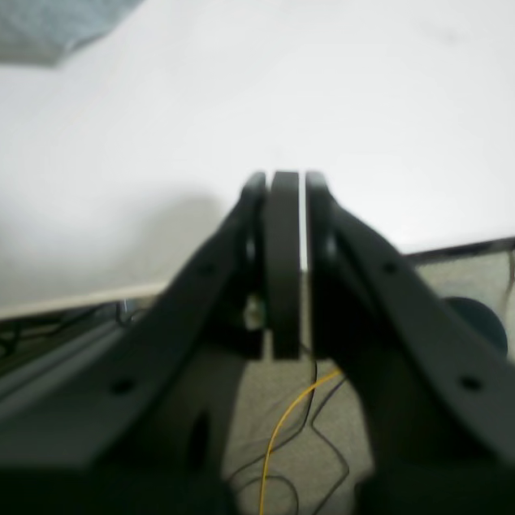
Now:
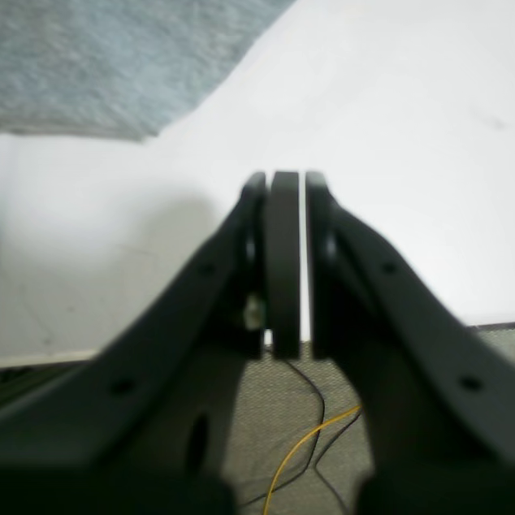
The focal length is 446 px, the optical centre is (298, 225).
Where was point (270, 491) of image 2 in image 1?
[268, 450]
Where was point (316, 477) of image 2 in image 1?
[313, 434]
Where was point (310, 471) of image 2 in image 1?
[307, 429]
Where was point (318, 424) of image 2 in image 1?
[312, 383]
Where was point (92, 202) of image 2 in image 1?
[15, 145]
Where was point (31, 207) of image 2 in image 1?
out of view
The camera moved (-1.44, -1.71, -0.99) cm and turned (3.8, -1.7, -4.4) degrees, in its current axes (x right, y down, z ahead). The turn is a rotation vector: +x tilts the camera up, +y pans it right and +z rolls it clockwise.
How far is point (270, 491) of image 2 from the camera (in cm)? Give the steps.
In image 1: (268, 450)
Lens distortion: small
Without the rotation = (268, 450) rotated by (-3.8, 1.7, 4.4) degrees = (261, 485)
Parallax in x = 261 - 270 = -9 px, too small to triangulate
Estimated depth ≈ 91.5 cm
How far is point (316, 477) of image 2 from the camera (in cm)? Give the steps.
In image 1: (313, 434)
Lens distortion: small
Without the rotation = (313, 434) rotated by (-3.8, 1.7, 4.4) degrees = (309, 473)
Parallax in x = 309 - 316 = -7 px, too small to triangulate
Estimated depth ≈ 93.0 cm
